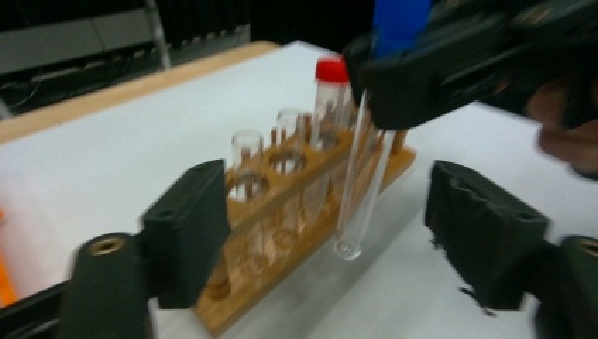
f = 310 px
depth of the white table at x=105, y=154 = 0.308 m
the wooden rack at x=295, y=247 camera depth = 0.215 m
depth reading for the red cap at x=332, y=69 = 0.167 m
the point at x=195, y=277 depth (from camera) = 0.076 m
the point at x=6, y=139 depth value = 0.351 m
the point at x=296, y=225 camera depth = 0.222 m
